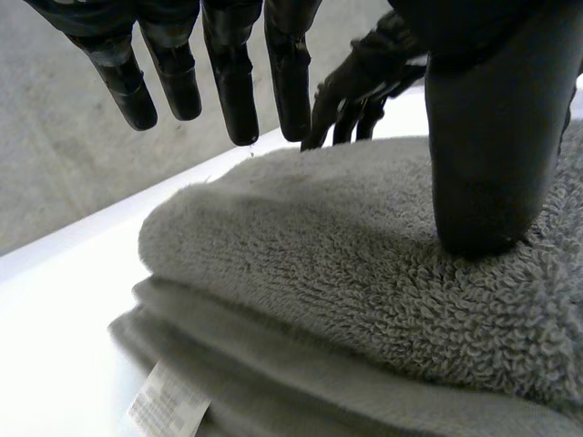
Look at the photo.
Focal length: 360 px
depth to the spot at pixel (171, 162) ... 66.7 cm
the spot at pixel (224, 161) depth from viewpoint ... 66.5 cm
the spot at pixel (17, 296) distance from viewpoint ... 33.5 cm
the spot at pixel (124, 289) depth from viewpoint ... 28.3 cm
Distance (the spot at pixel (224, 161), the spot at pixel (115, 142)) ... 18.6 cm
